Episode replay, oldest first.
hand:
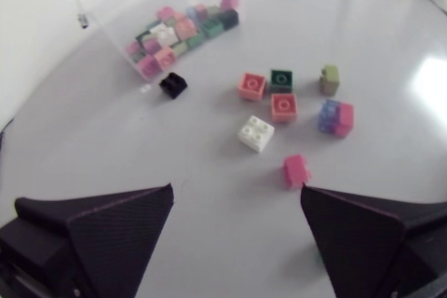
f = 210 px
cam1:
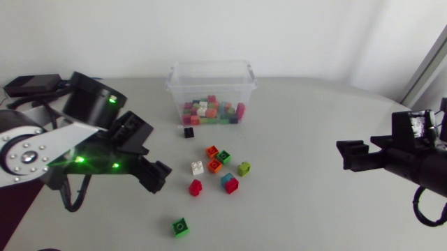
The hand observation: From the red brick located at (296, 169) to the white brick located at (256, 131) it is 6.7 centimeters.
